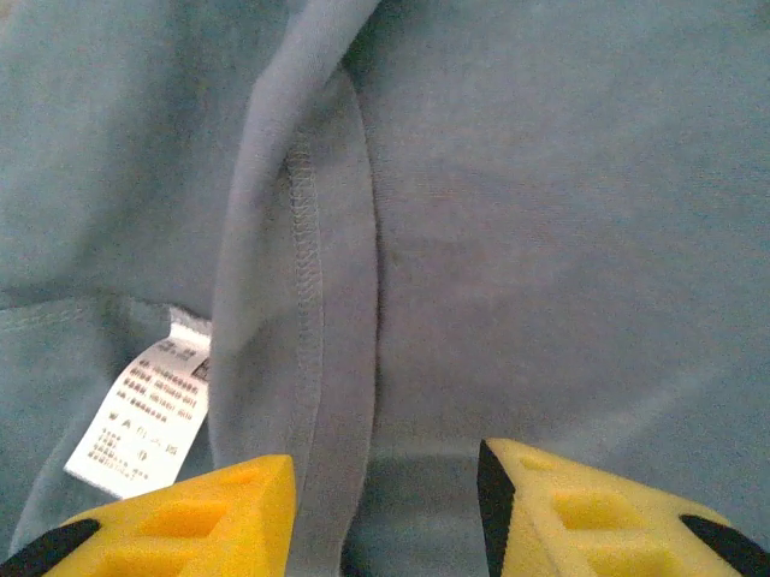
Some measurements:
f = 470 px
- With the camera turning rightward, would whatever is at the centre of the current view leave the shot earlier or later than the small white tag @ (135, 445)? Answer in JSON.
- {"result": "later"}
- If this image were spun half a turn, would the gripper appear right of the small white tag @ (135, 445)? Answer in JSON.
- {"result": "no"}
